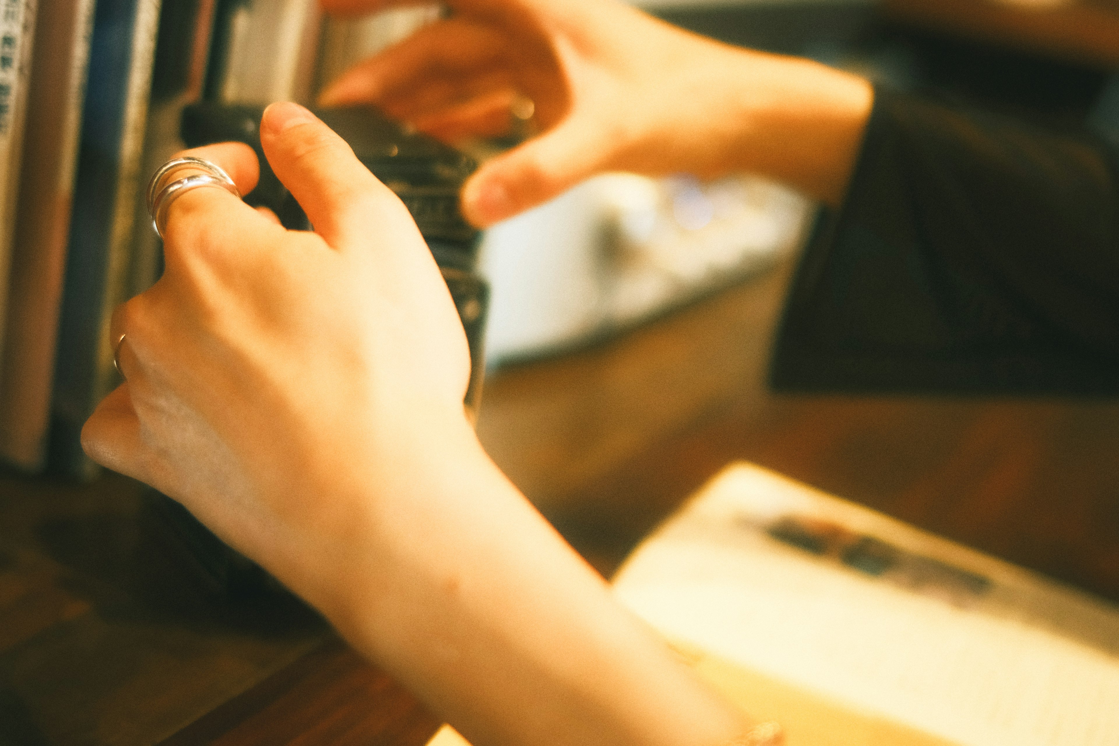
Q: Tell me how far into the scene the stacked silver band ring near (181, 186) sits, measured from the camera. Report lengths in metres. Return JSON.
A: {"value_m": 0.244}
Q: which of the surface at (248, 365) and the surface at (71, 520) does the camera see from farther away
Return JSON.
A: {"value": "surface at (71, 520)"}
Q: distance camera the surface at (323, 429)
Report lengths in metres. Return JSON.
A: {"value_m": 0.222}
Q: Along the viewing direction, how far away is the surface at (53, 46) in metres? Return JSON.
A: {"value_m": 0.287}
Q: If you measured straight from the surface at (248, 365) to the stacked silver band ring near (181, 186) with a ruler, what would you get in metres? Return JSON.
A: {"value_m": 0.051}
